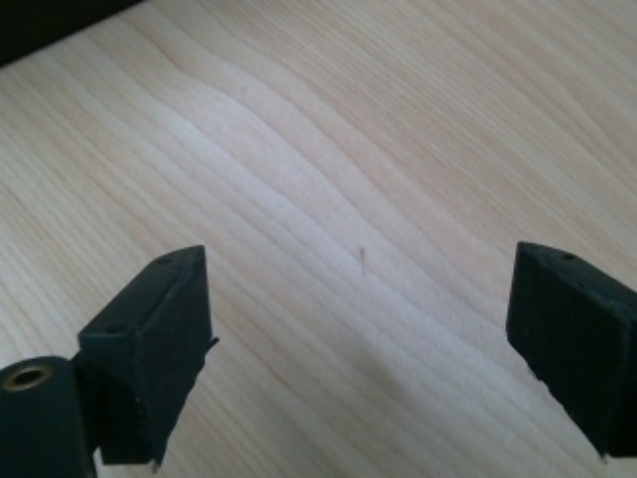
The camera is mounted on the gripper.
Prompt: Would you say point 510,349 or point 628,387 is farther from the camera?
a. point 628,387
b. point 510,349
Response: b

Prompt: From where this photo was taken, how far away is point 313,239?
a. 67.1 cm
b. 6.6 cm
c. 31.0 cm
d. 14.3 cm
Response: d

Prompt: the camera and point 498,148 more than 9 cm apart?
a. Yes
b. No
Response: a

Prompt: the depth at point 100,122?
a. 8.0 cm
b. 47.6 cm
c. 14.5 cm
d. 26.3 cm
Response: c

